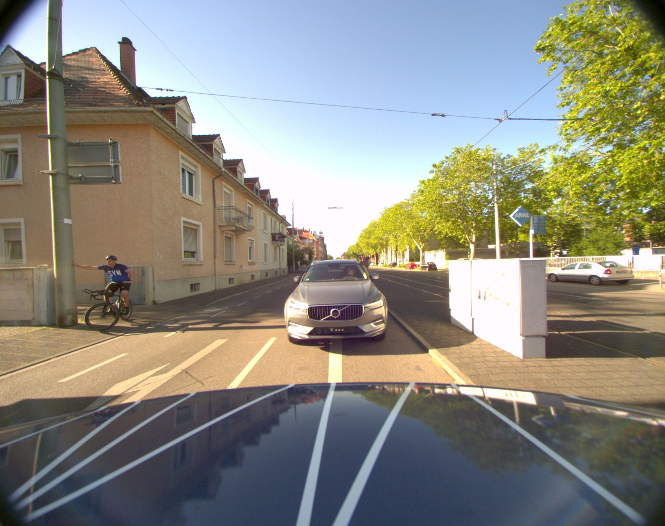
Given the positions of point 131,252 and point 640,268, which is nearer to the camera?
point 131,252

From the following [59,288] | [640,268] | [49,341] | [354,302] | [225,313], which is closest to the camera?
[354,302]

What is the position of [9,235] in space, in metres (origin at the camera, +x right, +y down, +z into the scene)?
(-13.11, -1.22, 9.44)

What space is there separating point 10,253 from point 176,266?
622 cm

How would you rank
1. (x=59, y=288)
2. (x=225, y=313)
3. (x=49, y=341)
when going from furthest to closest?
(x=225, y=313)
(x=59, y=288)
(x=49, y=341)

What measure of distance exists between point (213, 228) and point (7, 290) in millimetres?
8614

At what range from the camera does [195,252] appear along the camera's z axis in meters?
12.4

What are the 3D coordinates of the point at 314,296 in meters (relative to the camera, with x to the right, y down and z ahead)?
(-0.36, 0.58, 4.42)

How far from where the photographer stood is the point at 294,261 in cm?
3878

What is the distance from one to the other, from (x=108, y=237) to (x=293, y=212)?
30.5 metres

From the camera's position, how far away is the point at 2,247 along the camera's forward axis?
943 cm

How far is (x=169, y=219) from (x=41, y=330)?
581cm

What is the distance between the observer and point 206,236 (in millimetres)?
13210

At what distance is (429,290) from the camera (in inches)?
486

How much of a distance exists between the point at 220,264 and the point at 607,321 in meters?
16.5

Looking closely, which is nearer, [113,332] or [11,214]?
[113,332]

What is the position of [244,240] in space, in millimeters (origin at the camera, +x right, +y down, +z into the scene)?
(-7110, -2031, 18668)

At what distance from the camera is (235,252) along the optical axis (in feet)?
55.6

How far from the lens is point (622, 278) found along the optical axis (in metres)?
13.1

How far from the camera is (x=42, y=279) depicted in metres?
5.78

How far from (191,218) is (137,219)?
269 cm

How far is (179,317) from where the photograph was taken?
8045 mm

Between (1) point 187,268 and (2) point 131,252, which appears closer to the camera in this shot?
(2) point 131,252
